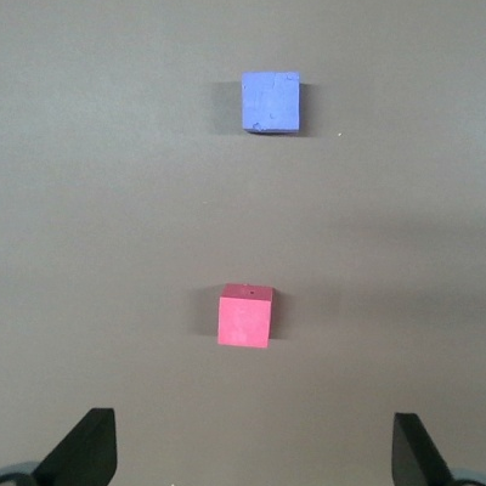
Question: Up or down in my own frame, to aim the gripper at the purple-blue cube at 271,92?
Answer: up

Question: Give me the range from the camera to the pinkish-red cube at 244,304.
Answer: about 0.549 m

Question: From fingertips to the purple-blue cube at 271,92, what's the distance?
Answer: about 0.413 m

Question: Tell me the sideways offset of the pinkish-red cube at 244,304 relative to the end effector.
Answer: left by 0.037 m

